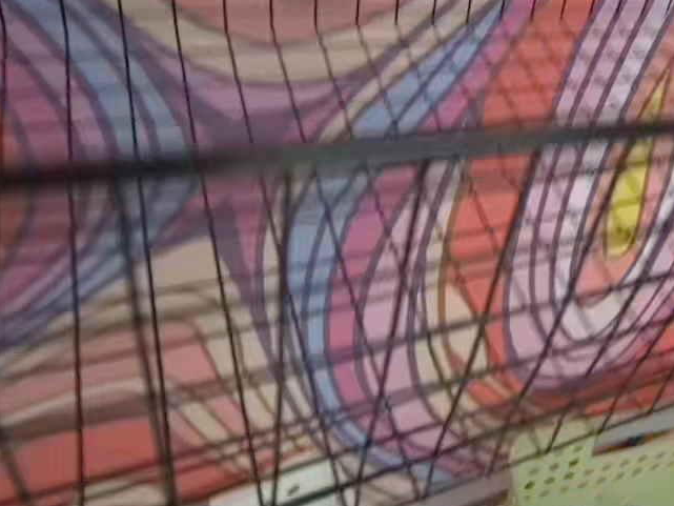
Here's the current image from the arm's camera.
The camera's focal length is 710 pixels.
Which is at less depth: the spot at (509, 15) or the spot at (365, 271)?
The nearer one is the spot at (509, 15).
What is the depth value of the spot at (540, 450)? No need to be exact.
Roughly 0.46 metres.
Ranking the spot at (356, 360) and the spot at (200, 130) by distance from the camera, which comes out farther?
It would be the spot at (356, 360).
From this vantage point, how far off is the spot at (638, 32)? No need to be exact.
About 0.32 metres.
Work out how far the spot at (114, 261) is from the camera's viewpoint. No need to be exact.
Approximately 0.35 metres.
